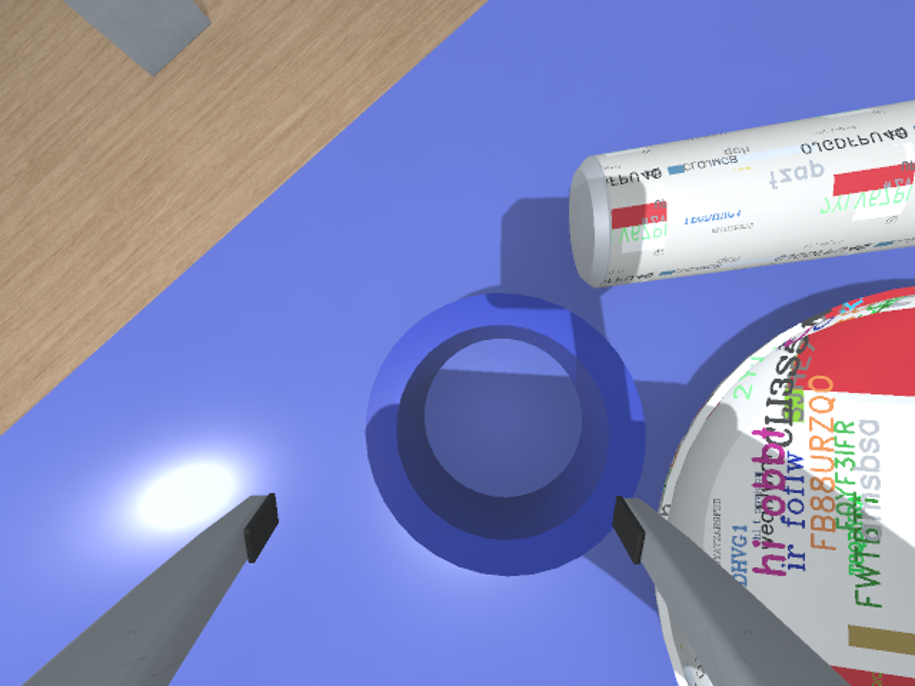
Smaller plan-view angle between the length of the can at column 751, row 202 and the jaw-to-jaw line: 7°
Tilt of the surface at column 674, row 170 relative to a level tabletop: 12°
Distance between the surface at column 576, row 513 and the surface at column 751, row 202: 122 millimetres
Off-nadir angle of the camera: 9°
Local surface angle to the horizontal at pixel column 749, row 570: 0°
